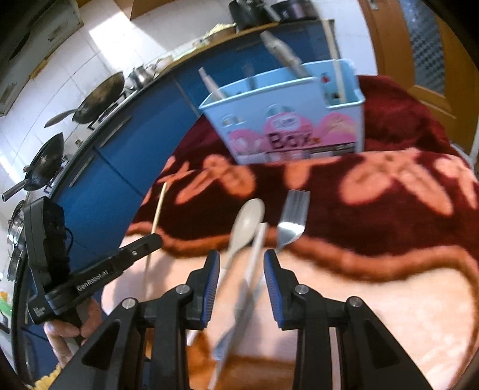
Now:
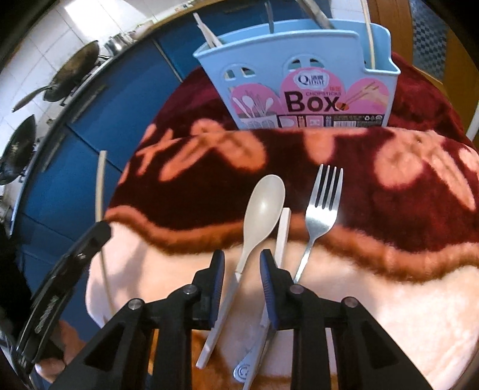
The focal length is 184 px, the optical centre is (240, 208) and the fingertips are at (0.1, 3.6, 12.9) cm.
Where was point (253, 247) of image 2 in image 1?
[234, 253]
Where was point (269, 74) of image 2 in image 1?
[254, 121]
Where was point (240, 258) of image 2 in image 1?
[225, 261]
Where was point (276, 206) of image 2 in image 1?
[255, 222]
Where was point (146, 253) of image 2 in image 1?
[160, 256]
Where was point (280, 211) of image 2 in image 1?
[258, 225]
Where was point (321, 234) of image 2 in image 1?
[287, 242]
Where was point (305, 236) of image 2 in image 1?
[274, 244]
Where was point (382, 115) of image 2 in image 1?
[353, 143]
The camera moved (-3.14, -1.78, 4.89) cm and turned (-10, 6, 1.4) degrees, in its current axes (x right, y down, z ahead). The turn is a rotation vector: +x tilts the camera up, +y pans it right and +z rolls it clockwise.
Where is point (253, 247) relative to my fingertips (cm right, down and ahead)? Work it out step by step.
In image 1: (234, 253)
Lens distortion: small
Without the rotation = (234, 253) rotated by (10, -6, -1.4) degrees = (216, 221)
Parallax in x = 216 - 253 = -37 px
Pixels from centre = 216 - 240 = -24 px
Depth = (focal length · move right - pixels from centre · move ahead) / parallax = (184 · (-3.14) - (-24) · 4.89) / (-37) = (-577.76 - (-117.36)) / (-37) = -460.4 / (-37) = 12.4 cm
Right of the camera = (x - centre x) · depth / focal length = (253 - 240) · 12.4 / 184 = 0.9 cm
Down from the camera = (y - centre y) · depth / focal length = (247 - 208) · 12.4 / 184 = 2.6 cm
From the fingertips = (right, down, depth) - fingertips = (0.9, 2.6, 12.4) - (0.1, 3.6, 12.9) = (0.8, -1.0, -0.5) cm
Is that point where the fingertips would close? maybe
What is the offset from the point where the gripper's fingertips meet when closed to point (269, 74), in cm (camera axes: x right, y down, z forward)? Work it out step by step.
In image 1: (254, 121)
Lens distortion: too large to triangulate
Depth ≈ 12.7 cm
Right of the camera ≈ 2.6 cm
Down from the camera ≈ -11.5 cm
From the fingertips = (right, down, depth) - fingertips = (2.6, -11.5, 12.7) - (0.1, 3.6, 12.9) = (2.5, -15.1, -0.2) cm
Is that point where the fingertips would close? no
